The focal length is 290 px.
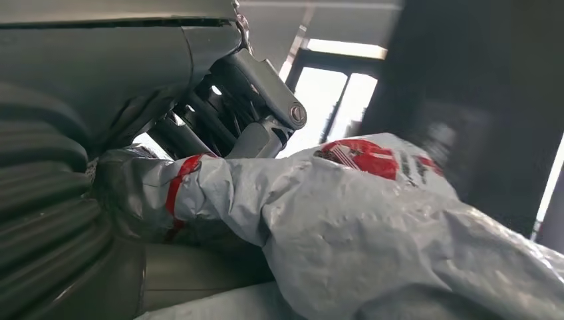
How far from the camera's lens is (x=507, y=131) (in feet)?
0.616

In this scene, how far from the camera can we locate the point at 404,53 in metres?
0.234

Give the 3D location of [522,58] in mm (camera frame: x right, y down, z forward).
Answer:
(161, -70, 191)

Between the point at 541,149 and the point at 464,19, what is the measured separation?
0.361ft

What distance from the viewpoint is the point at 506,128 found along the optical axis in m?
0.188

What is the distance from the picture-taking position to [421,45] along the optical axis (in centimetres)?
22.8

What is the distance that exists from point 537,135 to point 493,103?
0.105 ft

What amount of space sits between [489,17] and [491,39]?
17 millimetres

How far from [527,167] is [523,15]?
10.7cm

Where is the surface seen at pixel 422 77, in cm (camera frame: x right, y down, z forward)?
(10.8, -6.6, 22.3)

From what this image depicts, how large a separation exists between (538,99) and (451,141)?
5.5 cm

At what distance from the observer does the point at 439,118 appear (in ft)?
0.690

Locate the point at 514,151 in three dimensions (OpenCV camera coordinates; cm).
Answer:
(15.0, -0.7, 18.4)

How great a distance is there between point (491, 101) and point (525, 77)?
2.3 centimetres

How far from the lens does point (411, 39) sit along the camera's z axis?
0.234m

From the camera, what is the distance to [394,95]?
0.232 meters

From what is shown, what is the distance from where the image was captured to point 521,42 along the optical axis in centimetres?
19.4

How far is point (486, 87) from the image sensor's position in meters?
0.199
